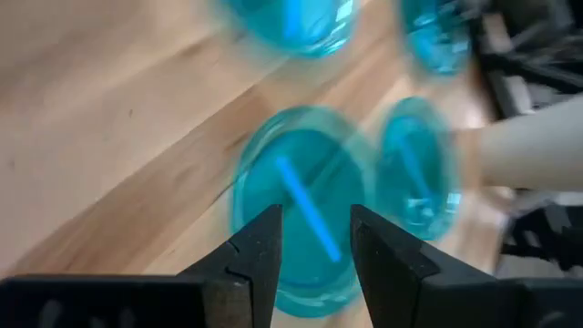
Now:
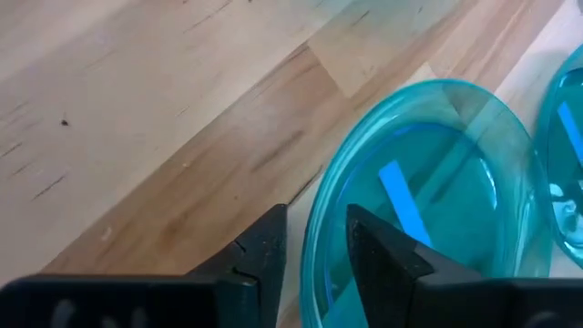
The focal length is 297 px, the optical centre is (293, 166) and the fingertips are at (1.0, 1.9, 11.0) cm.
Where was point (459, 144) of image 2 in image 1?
[341, 151]
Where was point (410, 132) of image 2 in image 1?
[301, 135]
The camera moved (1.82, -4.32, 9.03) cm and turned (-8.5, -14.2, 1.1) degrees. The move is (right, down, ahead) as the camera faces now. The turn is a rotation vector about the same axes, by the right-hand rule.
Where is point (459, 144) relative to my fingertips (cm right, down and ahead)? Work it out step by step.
Same point in image 1: (341, 151)
Lens distortion: small
With the camera's turn undone = (341, 151) rotated by (8.5, 14.2, -1.1) degrees = (423, 101)
Shift in y = 101 − 144 = -43 px
Pixels from centre = 101 − 166 = -65 px
Depth = (focal length × move down − pixels from centre × move ahead) ÷ shift = (297 × (-4.32) − (-65) × 9.03) ÷ (-43) = (-1283.04 − (-586.95)) ÷ (-43) = -696.09 ÷ (-43) = 16.2 cm
Right of the camera = (x − centre x) × depth ÷ focal length = (459 − 293) × 16.2 ÷ 297 = 9.1 cm
Down from the camera = (y − centre y) × depth ÷ focal length = (144 − 166) × 16.2 ÷ 297 = -1.2 cm
From the fingertips = (right, down, depth) − fingertips = (9.1, -1.2, 16.2) − (1.0, 1.9, 11.0) = (8.1, -3.1, 5.2) cm
Between the fingers? no
